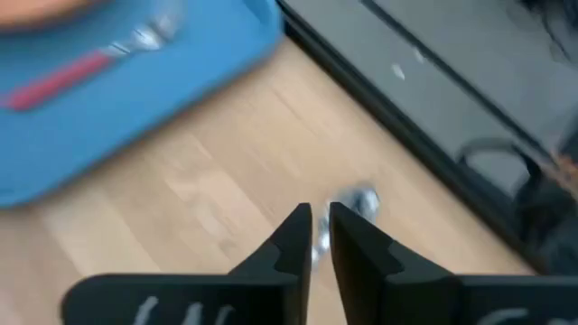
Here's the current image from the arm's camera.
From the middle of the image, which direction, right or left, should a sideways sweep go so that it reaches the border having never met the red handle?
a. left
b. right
b.
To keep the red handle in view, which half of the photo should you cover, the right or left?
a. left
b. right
b.
